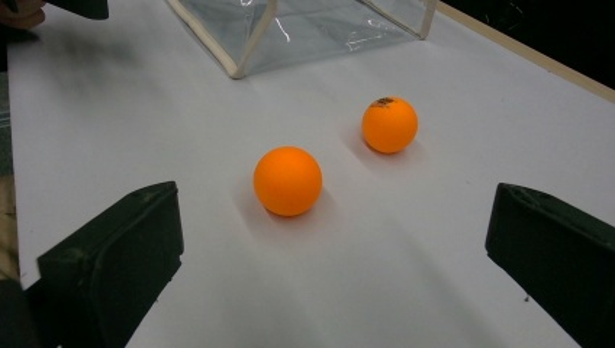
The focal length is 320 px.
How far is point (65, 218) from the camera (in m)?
0.174
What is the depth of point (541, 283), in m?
0.074
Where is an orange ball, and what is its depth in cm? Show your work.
Pixel: (287, 171)
Edge pixels: (287, 147), (287, 215)
Size in pixels = 215 - 147 = 68 px
Actual size ≈ 3.8 cm
Depth = focal length × actual size / size in pixels = 320 × 3.8 / 68 = 17.9 cm
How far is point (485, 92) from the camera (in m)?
0.313
